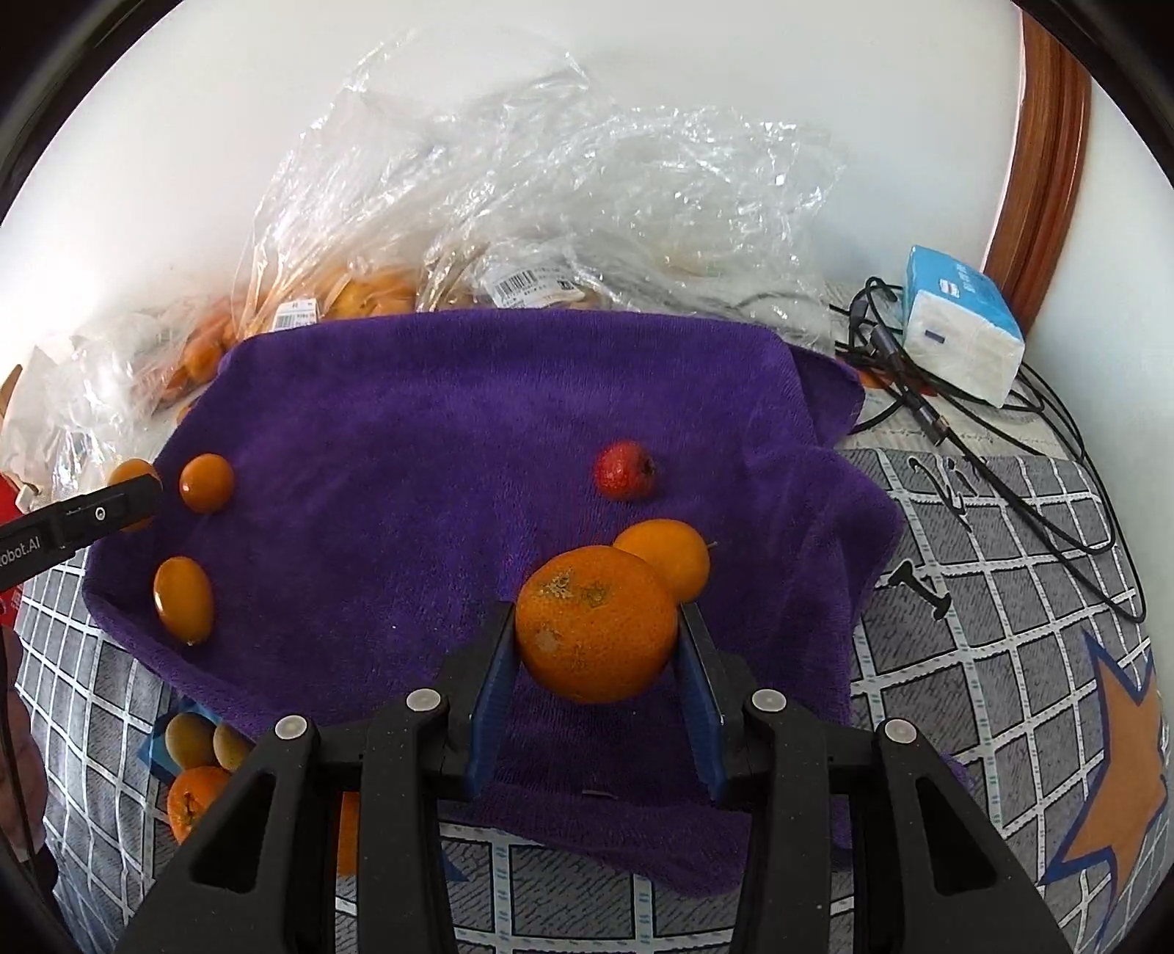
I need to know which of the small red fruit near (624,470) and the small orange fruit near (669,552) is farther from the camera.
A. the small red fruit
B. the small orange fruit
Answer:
A.
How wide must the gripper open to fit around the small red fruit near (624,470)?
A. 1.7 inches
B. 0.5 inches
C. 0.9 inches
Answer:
C.
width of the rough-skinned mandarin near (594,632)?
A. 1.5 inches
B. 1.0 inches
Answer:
A.
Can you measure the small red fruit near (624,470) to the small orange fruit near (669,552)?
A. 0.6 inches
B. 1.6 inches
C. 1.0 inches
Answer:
B.
